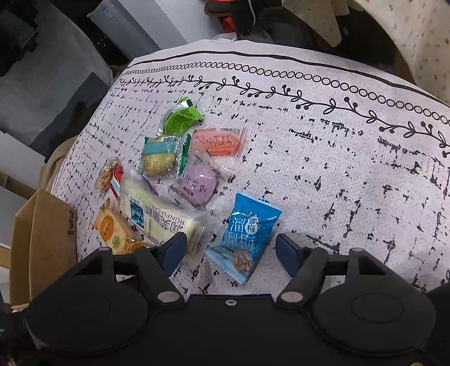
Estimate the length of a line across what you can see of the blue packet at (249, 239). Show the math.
Actual size ≈ 3.4 cm
Endpoints: (226, 227), (264, 248)
Apparent size = √((264 - 226)² + (248 - 227)²) = 43 px
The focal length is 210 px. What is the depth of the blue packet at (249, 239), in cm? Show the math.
Depth = focal length · actual size / apparent size = 210 · 3.4 / 43 = 16.6 cm
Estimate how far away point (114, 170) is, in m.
0.28
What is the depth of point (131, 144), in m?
0.29
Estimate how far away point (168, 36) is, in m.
0.72
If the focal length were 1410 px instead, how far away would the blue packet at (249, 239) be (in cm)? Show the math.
Depth = focal length · actual size / apparent size = 1410 · 3.4 / 43 = 111.5 cm
